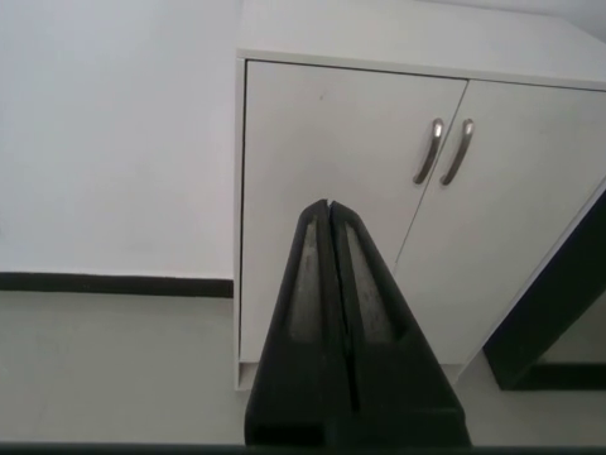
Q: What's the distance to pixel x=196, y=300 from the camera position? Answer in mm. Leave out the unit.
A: 1055
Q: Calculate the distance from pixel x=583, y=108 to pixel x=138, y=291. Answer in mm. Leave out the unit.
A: 972
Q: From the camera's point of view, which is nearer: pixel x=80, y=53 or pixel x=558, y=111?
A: pixel x=558, y=111
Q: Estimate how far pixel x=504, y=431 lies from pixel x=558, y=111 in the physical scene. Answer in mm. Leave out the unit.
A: 764
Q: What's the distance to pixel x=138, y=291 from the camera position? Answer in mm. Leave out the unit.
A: 1035
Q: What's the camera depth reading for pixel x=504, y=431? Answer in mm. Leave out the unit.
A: 935
